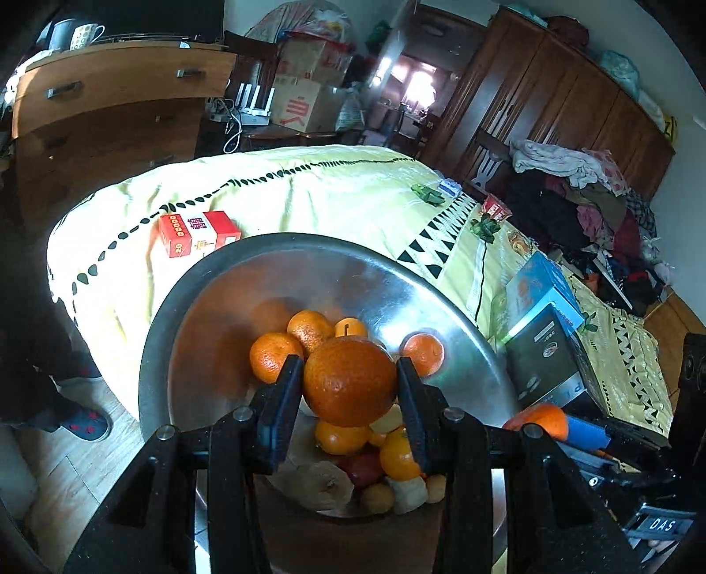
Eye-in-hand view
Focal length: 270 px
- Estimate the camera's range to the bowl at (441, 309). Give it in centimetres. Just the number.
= 26.9
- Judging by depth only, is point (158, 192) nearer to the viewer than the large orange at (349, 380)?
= no
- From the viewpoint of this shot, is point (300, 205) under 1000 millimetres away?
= yes
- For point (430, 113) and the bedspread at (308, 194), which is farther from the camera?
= point (430, 113)
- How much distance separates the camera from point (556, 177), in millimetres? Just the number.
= 1218
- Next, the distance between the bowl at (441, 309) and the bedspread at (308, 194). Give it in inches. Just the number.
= 13.7
